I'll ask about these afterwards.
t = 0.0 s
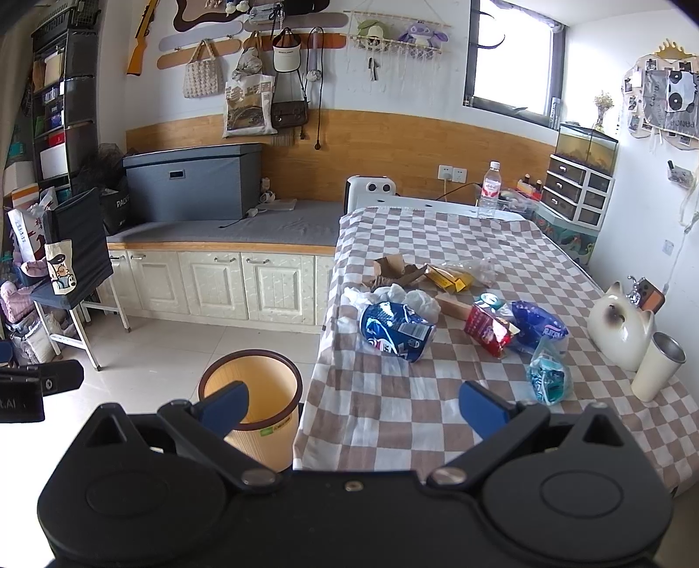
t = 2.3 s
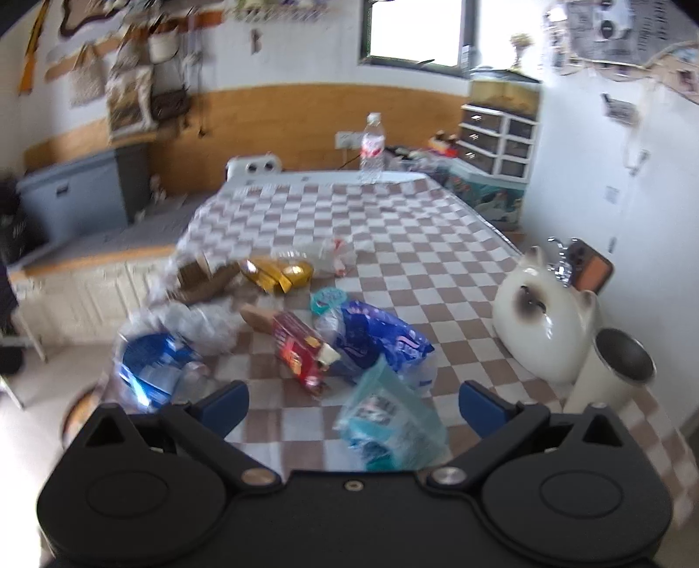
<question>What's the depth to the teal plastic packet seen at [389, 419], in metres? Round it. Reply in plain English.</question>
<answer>I'd estimate 0.23 meters.</answer>
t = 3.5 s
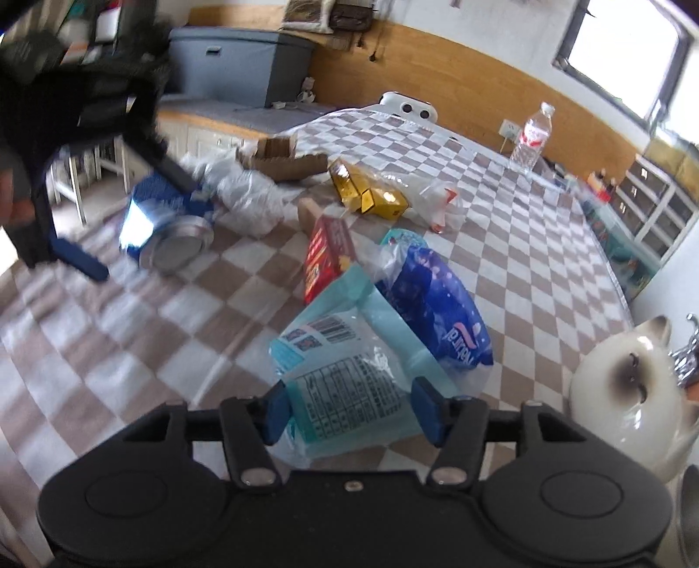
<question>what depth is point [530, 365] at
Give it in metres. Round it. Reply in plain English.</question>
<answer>Depth: 0.28 meters.</answer>
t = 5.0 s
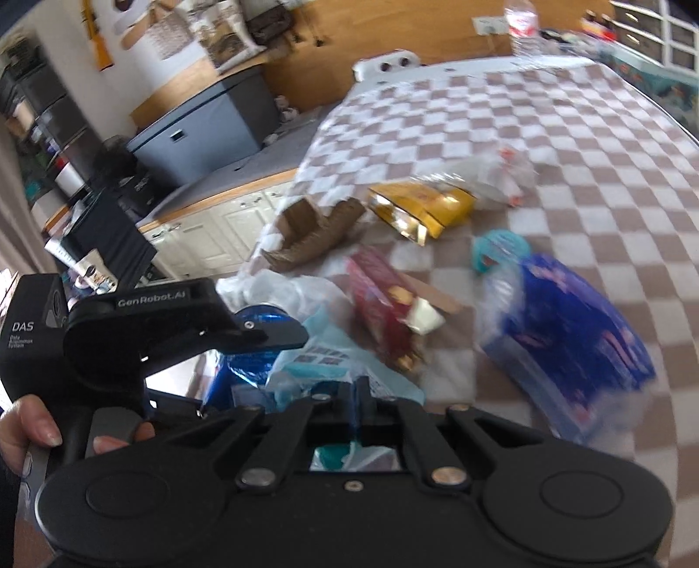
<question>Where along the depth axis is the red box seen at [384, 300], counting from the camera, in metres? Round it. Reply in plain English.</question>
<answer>It's 0.21 meters away.</answer>
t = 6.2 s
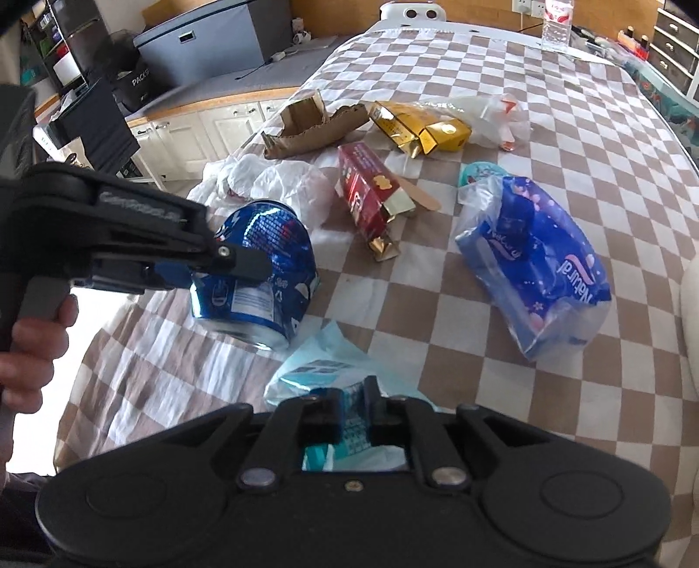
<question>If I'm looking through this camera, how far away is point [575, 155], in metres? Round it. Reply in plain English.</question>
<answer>Roughly 0.29 meters from the viewpoint.</answer>
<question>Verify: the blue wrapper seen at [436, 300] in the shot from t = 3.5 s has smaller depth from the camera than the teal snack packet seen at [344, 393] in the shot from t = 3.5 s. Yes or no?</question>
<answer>no</answer>
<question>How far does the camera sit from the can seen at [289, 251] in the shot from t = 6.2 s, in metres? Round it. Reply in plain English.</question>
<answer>That's 0.21 meters.</answer>
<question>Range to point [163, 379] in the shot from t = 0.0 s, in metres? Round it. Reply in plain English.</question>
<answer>Roughly 1.29 meters from the viewpoint.</answer>
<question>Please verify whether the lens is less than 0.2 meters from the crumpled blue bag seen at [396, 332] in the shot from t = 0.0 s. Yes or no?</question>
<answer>no</answer>
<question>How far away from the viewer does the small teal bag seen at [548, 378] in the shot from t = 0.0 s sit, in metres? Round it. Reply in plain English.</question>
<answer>Depth: 0.37 meters.</answer>
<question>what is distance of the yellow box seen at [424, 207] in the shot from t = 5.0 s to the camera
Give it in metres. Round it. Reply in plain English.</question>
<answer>0.29 meters from the camera.</answer>
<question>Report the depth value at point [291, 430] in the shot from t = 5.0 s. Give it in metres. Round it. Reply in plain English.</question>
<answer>The camera is 0.08 meters from point [291, 430] in the shot from t = 5.0 s.</answer>
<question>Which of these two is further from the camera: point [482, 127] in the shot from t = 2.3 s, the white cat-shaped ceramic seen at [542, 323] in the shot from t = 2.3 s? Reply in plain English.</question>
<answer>It would be point [482, 127] in the shot from t = 2.3 s.</answer>
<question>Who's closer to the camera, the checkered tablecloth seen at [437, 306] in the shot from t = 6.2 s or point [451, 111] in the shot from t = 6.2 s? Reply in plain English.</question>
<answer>Going with the checkered tablecloth seen at [437, 306] in the shot from t = 6.2 s.</answer>
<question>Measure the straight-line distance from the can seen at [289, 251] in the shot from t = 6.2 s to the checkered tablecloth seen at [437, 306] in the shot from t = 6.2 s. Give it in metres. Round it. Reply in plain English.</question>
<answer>roughly 0.11 meters</answer>
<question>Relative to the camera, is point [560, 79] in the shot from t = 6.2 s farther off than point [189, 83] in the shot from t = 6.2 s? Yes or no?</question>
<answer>no</answer>
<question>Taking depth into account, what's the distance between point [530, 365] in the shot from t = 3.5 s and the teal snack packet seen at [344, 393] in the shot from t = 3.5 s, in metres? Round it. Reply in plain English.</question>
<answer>About 0.23 meters.</answer>
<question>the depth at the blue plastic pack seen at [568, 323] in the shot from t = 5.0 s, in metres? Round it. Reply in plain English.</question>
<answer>Depth: 0.17 meters.</answer>
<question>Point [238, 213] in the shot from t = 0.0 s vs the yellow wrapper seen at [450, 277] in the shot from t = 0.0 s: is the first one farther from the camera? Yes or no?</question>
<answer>yes</answer>
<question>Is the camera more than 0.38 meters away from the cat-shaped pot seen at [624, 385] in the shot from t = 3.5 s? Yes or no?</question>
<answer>no</answer>
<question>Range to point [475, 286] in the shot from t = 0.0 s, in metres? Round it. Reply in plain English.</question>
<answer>Roughly 0.66 meters from the viewpoint.</answer>
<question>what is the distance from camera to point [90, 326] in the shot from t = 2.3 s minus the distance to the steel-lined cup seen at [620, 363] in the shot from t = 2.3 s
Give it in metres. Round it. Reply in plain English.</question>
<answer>Point [90, 326] in the shot from t = 2.3 s sits 0.98 meters further back.</answer>
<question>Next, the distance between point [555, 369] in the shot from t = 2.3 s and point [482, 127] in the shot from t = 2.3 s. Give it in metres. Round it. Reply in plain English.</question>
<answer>Best guess: 1.22 meters.</answer>
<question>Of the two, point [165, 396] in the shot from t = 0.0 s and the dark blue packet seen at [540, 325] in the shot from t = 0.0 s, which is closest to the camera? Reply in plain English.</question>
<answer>The dark blue packet seen at [540, 325] in the shot from t = 0.0 s, it seems.</answer>
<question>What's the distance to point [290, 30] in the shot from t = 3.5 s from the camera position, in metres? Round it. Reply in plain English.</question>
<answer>Its depth is about 1.20 meters.</answer>
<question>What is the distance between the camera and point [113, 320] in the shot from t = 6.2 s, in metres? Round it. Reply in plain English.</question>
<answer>0.24 meters or so.</answer>
